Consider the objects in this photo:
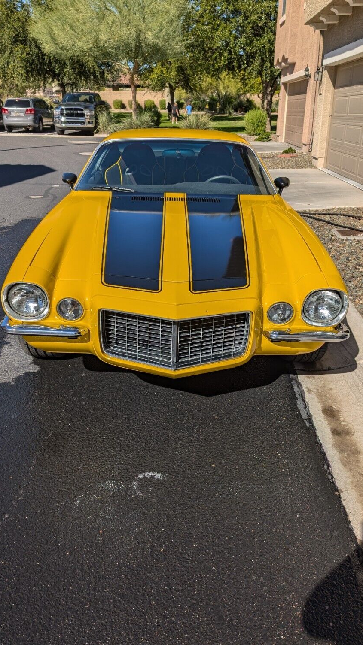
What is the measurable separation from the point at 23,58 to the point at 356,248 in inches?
1324

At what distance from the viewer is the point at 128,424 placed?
3190 millimetres

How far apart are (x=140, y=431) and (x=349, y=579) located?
4.70 feet

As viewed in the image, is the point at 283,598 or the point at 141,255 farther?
the point at 141,255

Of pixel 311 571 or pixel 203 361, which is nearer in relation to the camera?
pixel 311 571

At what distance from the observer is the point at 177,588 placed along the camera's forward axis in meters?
2.13

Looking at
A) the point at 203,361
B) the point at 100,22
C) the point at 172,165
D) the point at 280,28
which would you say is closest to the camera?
the point at 203,361

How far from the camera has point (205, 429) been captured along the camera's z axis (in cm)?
315

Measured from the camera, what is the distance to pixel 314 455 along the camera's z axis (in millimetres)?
2924

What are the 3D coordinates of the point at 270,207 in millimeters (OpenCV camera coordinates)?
(709, -915, 3985)

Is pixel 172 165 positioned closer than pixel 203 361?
No

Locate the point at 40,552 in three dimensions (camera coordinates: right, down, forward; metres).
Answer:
(-0.64, 1.04, 2.28)

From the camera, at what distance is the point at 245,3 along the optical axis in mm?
26724

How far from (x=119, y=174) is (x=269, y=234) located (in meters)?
1.63

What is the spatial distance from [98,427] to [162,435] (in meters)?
0.41

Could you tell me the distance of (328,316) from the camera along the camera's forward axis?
10.1 ft

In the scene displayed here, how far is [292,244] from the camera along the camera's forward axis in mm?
3435

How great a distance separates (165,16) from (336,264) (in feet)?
87.6

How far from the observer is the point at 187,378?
3.68 m

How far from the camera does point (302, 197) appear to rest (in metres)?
9.88

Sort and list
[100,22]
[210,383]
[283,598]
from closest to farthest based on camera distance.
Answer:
[283,598] < [210,383] < [100,22]

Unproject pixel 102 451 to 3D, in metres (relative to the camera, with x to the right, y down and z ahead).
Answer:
(-0.46, 0.76, 2.95)

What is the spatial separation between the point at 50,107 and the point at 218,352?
32.9 meters
